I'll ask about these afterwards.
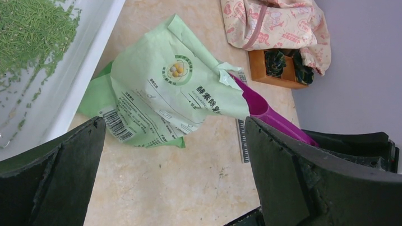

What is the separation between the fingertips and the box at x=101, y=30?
It's 0.224 m.
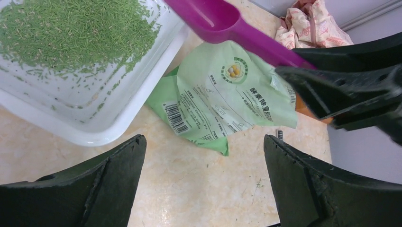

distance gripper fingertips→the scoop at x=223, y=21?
Roughly 0.180 m.
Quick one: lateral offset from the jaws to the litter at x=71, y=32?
Something like 0.238 m left.
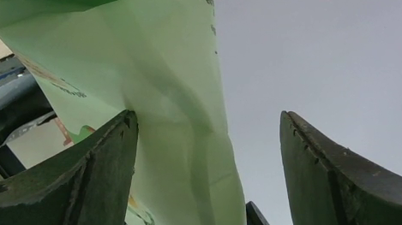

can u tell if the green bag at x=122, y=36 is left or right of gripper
It's left for the green bag at x=122, y=36.
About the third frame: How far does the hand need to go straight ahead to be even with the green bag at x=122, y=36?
0.017 m or so.
